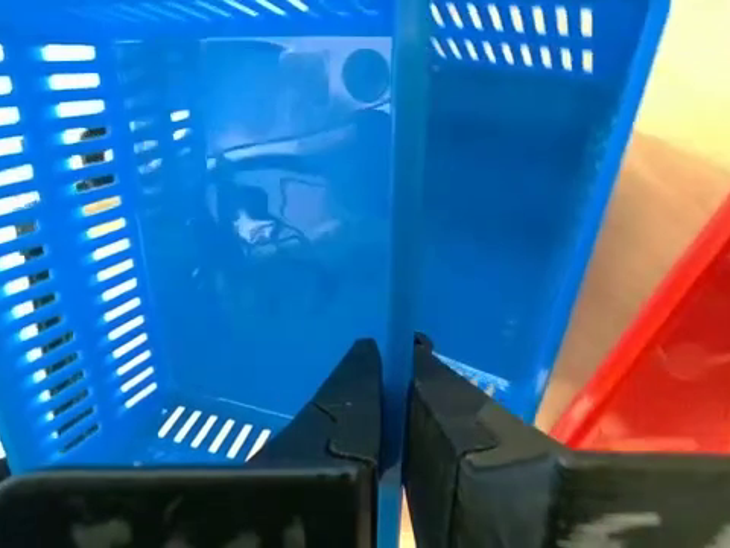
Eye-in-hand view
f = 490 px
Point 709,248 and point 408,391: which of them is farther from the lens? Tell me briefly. Probably point 709,248.
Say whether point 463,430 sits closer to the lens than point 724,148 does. yes
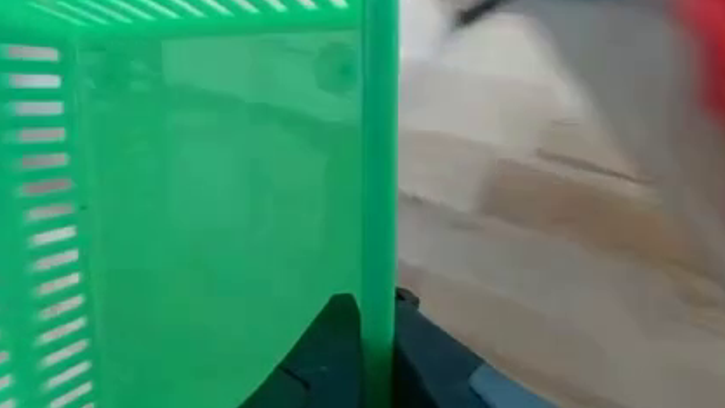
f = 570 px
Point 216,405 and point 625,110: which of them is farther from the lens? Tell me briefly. Probably point 625,110.
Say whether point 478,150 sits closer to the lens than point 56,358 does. no
